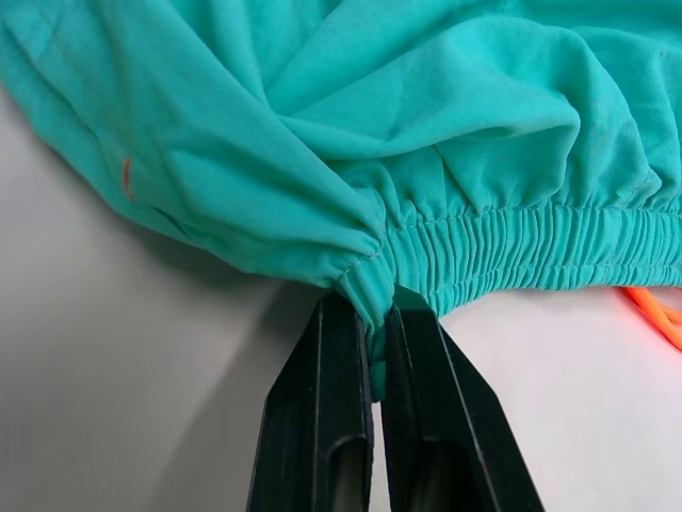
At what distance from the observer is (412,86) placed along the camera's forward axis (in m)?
0.087

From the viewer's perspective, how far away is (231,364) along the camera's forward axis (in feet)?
0.301

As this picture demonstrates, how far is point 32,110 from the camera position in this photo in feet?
0.292

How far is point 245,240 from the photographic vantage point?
8.0cm

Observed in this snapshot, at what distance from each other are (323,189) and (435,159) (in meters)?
0.032

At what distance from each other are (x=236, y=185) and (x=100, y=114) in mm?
34

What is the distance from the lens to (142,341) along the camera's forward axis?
89mm

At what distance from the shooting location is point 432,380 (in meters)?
0.064

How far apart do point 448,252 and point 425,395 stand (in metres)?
0.045

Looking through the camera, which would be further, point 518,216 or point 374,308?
point 518,216

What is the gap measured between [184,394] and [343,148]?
6.0cm

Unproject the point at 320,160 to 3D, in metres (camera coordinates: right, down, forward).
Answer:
(-0.003, -0.017, 0.076)

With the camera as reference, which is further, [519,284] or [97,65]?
[519,284]

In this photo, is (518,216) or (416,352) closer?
(416,352)

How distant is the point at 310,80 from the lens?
88mm

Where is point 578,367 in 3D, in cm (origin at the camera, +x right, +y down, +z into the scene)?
(7.1, 3.3, 12.3)

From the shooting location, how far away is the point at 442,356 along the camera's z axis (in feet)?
0.221

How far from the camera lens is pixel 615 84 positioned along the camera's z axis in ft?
0.362

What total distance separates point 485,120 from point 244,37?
2.03 inches

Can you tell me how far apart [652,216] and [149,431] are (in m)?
0.147

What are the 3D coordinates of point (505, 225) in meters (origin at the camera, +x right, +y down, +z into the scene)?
(0.043, -0.007, 0.107)
